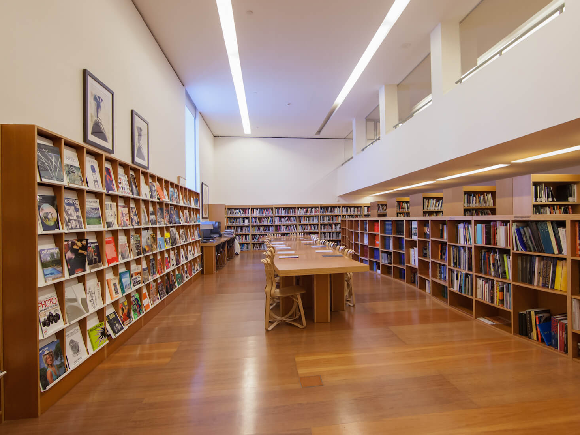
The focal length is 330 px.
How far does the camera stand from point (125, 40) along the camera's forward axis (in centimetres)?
444

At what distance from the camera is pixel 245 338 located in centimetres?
356

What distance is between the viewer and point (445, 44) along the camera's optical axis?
5.13 metres

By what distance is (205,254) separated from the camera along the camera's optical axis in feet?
25.5

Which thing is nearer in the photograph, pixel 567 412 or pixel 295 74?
pixel 567 412

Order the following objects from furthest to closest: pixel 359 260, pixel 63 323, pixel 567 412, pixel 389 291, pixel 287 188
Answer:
pixel 287 188 > pixel 359 260 > pixel 389 291 > pixel 63 323 > pixel 567 412

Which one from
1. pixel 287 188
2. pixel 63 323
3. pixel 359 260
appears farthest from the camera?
pixel 287 188

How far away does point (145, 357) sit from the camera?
3.20 m

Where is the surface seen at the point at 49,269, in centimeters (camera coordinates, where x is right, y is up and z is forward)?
(-170, -37, 246)

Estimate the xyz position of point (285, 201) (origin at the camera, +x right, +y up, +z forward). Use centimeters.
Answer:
(-13, 64, 1311)

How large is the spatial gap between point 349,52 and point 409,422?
614cm

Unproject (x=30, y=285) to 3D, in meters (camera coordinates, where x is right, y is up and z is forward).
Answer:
(-1.69, -0.44, 2.28)

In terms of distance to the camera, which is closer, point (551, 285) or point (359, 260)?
point (551, 285)

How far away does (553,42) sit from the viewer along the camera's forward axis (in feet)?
9.82

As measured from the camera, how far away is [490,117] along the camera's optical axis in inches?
154

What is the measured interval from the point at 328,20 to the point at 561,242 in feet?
14.9

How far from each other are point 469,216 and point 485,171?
2674 millimetres

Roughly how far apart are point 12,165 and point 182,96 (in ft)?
18.8

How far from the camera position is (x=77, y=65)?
336 cm

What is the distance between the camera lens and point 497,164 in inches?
203

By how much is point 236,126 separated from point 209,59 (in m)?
4.99

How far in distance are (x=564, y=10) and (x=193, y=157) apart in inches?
324

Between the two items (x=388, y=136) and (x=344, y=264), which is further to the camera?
(x=388, y=136)
